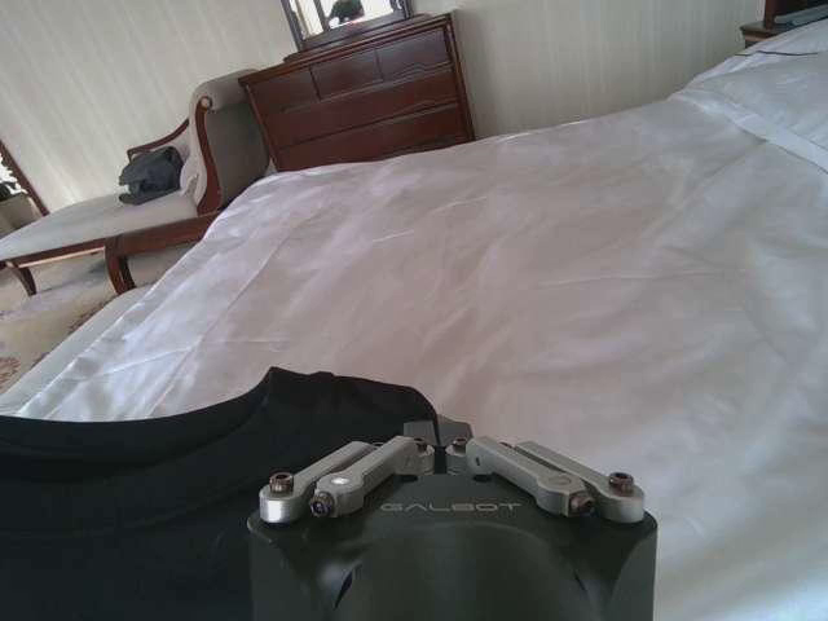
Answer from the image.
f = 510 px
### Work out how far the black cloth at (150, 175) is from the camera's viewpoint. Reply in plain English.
Somewhere near 3.00 metres.

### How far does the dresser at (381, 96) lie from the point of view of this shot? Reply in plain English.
About 2.65 metres.

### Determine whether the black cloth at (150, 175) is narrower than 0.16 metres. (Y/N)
N

